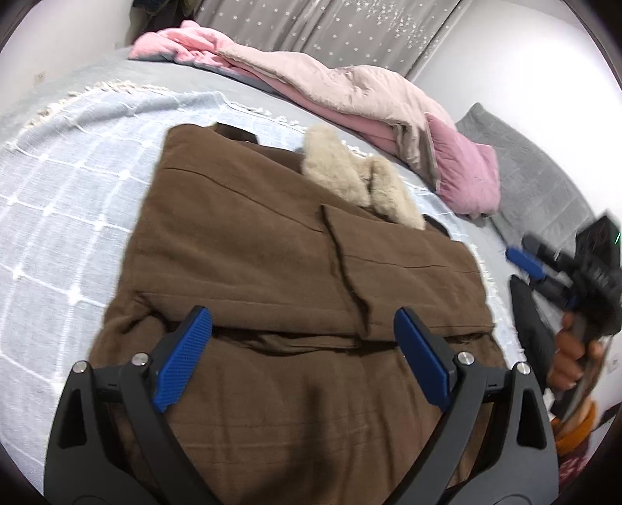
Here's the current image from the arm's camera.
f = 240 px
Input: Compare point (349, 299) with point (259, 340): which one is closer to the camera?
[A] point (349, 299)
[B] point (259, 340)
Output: B
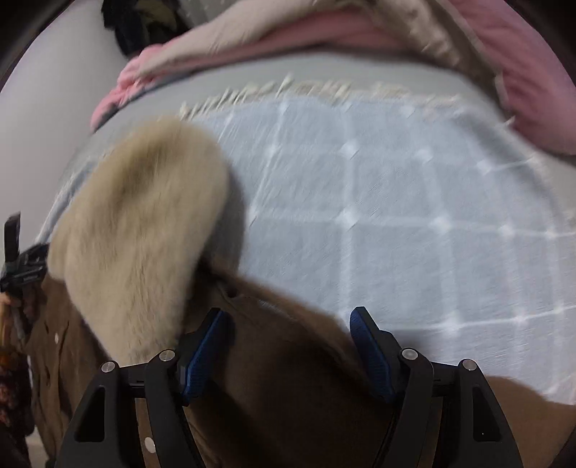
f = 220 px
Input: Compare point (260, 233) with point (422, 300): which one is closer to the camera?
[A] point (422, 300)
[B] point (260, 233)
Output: A
